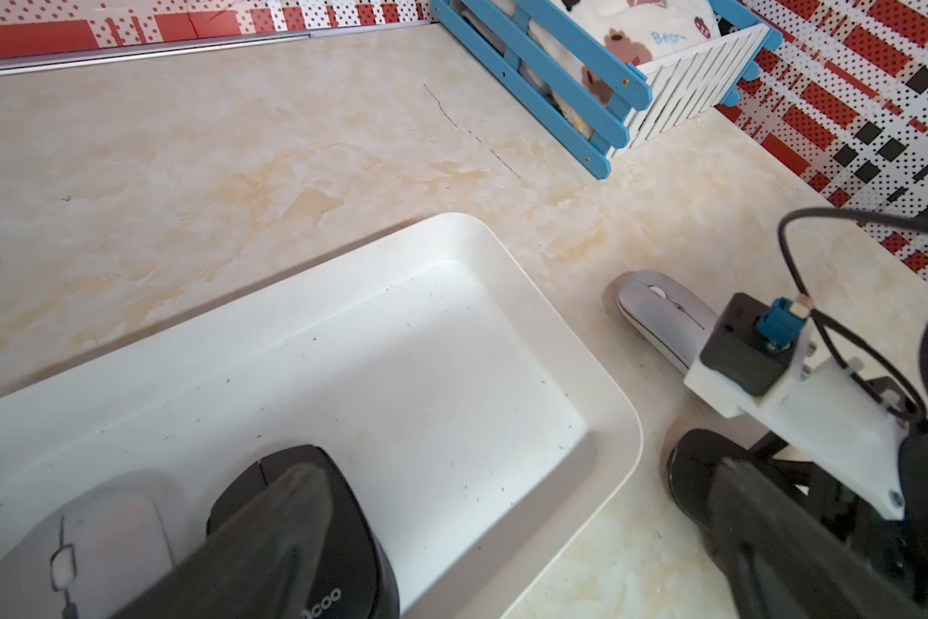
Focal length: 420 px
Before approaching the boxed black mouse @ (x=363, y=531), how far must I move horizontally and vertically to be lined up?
You point straight at the boxed black mouse @ (x=363, y=531) after moving 2.6 in to the left and 3.9 in down.
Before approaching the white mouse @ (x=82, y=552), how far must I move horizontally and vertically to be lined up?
You point straight at the white mouse @ (x=82, y=552) after moving 6.6 in to the left and 3.3 in down.
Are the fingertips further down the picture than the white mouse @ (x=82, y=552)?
No.
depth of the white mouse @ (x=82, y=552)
In this image, the depth of the white mouse @ (x=82, y=552) is roughly 6.5 in.
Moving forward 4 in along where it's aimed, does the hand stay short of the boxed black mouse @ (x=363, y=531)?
No.
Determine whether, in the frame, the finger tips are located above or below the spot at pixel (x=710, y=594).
In the frame, the finger tips are above the spot at pixel (x=710, y=594).
